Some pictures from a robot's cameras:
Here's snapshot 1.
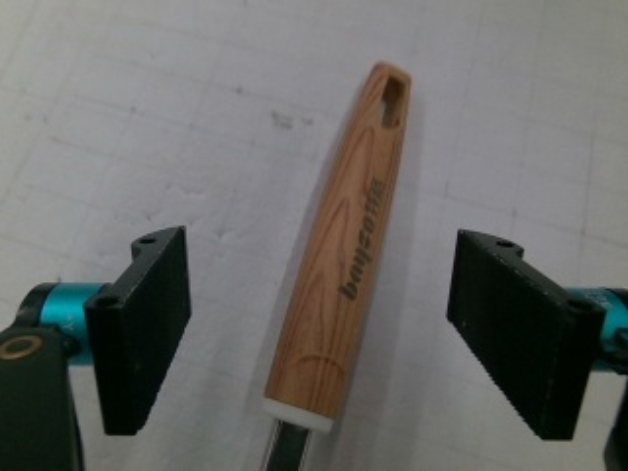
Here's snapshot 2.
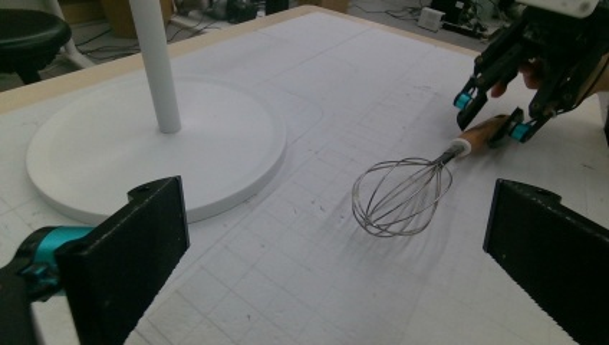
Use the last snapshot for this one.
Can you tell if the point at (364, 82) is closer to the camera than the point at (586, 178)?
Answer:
nope
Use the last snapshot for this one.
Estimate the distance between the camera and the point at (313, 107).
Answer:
35.3 centimeters
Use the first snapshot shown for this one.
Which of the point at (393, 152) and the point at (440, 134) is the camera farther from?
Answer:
the point at (440, 134)
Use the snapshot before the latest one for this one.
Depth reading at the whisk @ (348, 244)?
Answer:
12.4 centimeters
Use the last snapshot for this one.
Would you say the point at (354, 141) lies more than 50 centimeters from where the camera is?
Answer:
nope
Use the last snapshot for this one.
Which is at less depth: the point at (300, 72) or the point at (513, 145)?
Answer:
the point at (513, 145)
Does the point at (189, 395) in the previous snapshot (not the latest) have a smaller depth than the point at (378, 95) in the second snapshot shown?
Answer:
yep
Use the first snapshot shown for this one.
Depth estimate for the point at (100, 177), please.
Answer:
14.7 centimeters
